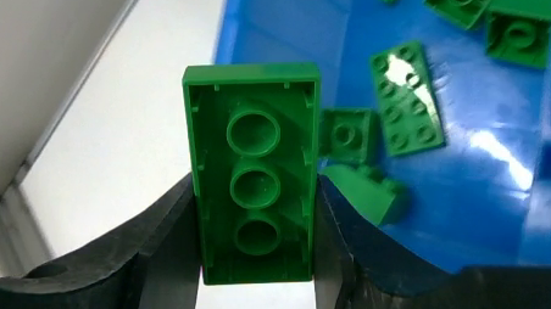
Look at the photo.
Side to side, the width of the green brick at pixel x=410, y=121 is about 32 millimeters.
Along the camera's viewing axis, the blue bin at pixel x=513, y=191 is 248 millimeters out.
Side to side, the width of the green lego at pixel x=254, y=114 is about 31 millimeters.
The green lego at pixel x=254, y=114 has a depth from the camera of 121 millimeters.
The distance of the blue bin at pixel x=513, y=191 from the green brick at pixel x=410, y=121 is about 65 millimeters.
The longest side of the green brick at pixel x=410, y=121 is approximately 63 millimeters.
